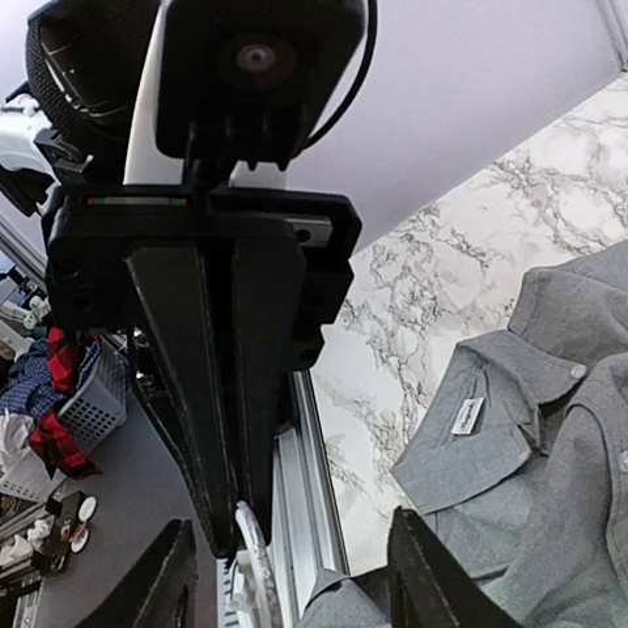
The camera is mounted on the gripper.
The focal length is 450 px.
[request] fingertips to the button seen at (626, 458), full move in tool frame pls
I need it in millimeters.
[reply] Right by 181 mm / down by 63 mm / forward by 68 mm
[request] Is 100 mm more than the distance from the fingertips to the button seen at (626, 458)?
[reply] No
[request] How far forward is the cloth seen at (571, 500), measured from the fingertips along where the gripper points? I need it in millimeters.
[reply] 54 mm
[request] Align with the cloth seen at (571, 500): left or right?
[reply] Right
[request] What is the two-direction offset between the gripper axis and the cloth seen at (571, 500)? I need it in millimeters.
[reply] Right by 138 mm / down by 70 mm
